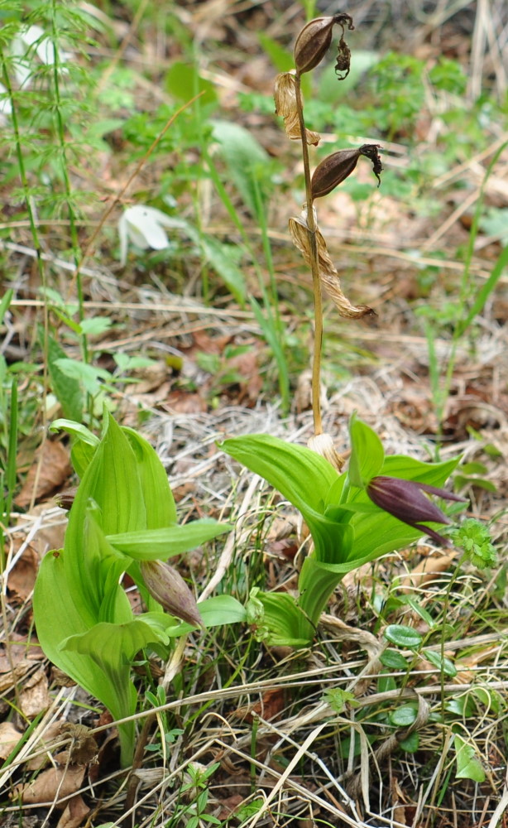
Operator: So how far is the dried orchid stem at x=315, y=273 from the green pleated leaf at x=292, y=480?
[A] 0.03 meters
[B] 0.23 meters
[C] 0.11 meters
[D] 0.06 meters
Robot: C
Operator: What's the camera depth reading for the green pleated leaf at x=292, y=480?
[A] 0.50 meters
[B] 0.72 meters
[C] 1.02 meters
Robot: A
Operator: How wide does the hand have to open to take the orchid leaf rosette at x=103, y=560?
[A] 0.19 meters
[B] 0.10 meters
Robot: B
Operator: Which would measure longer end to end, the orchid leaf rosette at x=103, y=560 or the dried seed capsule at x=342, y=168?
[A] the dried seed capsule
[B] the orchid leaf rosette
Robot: B
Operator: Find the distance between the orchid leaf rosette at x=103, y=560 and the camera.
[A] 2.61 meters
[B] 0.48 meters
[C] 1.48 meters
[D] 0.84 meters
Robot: B
